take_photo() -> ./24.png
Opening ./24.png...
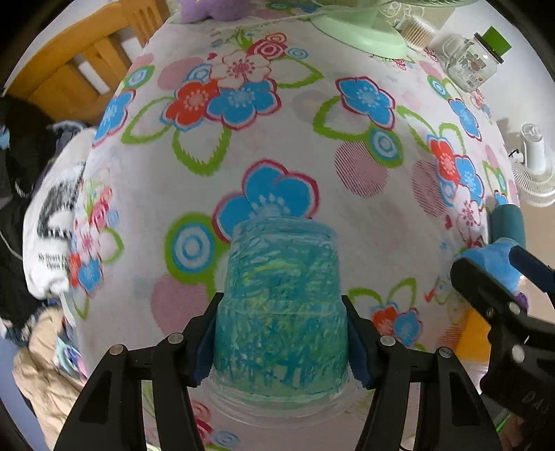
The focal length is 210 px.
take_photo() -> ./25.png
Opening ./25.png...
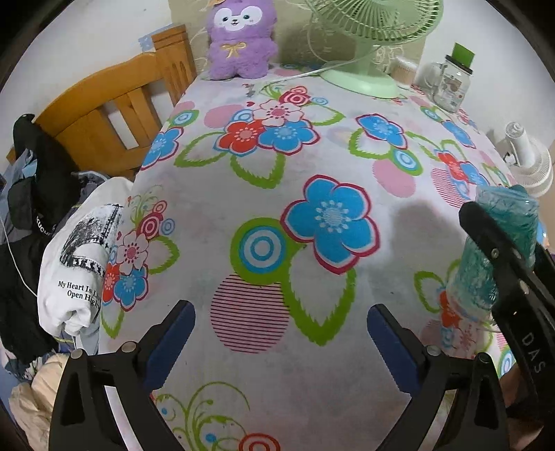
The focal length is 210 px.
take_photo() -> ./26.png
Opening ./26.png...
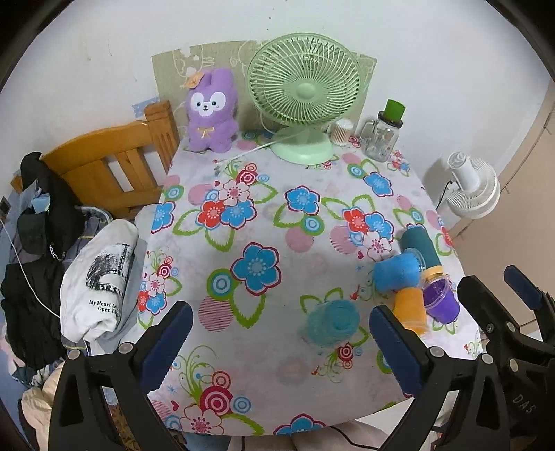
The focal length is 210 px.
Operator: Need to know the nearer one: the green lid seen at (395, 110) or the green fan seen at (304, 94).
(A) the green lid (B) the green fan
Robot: (B)
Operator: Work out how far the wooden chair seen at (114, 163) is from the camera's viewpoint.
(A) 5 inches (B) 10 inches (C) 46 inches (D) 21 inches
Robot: (D)
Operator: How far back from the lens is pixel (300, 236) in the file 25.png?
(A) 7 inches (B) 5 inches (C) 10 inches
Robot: (A)
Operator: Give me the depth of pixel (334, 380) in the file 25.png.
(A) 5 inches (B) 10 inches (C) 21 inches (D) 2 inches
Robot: (A)
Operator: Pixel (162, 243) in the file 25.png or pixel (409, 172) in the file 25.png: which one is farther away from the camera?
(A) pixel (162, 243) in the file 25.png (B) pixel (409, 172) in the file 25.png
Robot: (B)
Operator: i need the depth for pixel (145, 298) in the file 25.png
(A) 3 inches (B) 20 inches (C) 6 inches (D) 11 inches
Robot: (C)
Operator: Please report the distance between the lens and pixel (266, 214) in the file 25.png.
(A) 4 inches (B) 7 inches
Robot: (B)
